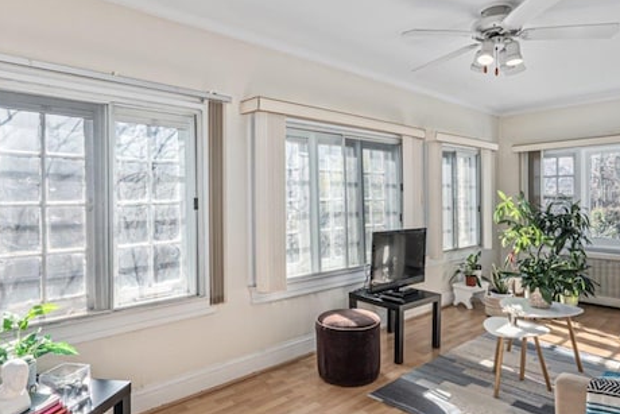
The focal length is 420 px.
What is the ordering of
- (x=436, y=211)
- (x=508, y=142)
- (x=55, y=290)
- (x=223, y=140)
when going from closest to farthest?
1. (x=55, y=290)
2. (x=223, y=140)
3. (x=436, y=211)
4. (x=508, y=142)

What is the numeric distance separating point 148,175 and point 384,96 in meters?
2.50

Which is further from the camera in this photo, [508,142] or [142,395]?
[508,142]

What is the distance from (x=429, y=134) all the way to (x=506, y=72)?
1789mm

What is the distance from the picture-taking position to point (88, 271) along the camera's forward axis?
251 cm

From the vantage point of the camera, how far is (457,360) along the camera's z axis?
337cm

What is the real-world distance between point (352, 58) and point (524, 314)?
2.44 meters

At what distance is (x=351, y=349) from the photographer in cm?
295

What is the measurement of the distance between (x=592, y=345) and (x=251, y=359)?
3.01 meters

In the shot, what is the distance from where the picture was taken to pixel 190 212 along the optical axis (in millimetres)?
2911

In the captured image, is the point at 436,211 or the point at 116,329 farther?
the point at 436,211

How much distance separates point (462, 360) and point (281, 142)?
2271 mm

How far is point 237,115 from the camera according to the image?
3062mm

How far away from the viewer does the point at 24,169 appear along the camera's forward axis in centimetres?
230

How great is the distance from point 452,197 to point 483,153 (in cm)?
77

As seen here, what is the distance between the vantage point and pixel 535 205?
5.44 metres

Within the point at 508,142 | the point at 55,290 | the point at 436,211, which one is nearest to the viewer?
the point at 55,290

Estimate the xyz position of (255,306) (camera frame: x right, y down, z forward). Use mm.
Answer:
(-406, 751, 3212)

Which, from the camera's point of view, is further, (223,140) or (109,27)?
(223,140)

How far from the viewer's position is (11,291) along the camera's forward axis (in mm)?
2270

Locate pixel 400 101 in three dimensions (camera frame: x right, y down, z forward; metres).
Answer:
(0.97, -1.12, 4.40)

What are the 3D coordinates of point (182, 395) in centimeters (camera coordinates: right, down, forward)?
(-82, 123, 280)

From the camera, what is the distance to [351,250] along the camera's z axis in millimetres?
3990
